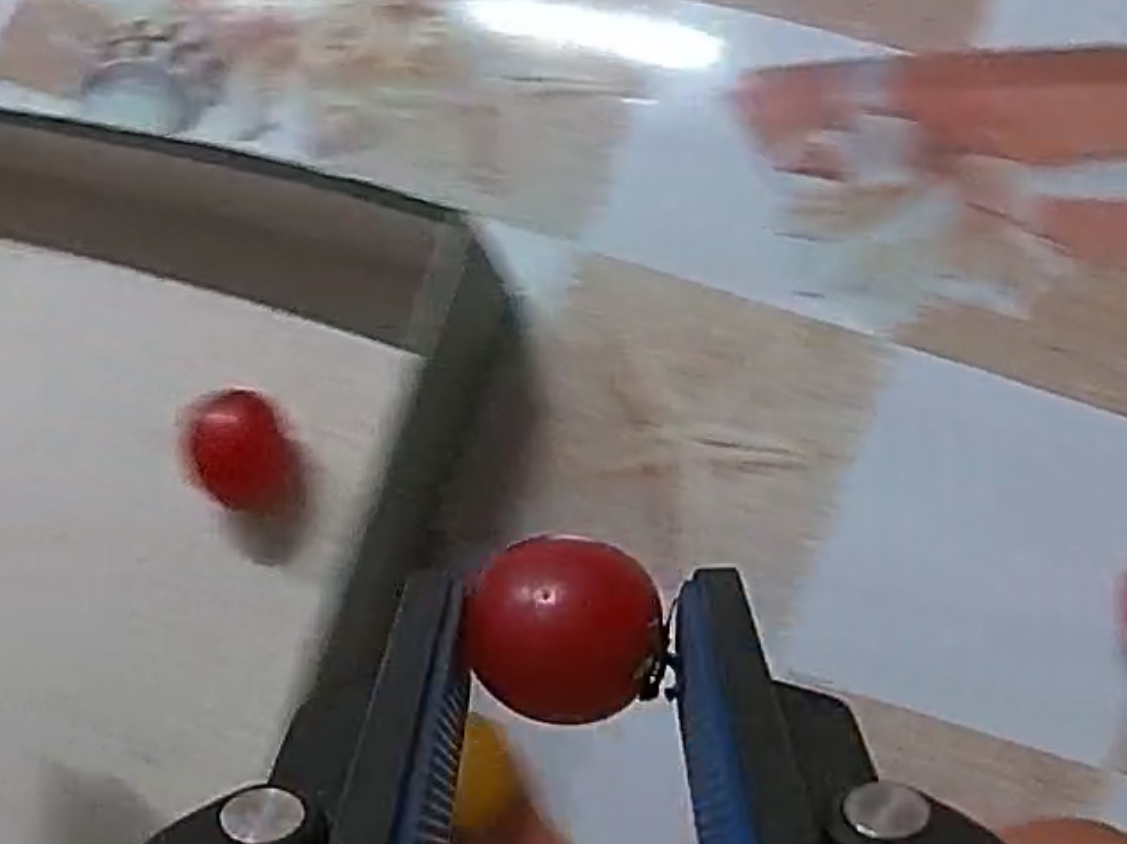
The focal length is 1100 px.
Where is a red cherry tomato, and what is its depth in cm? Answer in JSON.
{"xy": [558, 614], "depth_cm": 11.4}
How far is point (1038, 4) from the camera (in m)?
0.22
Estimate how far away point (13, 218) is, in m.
0.26
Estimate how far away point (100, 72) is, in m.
0.28
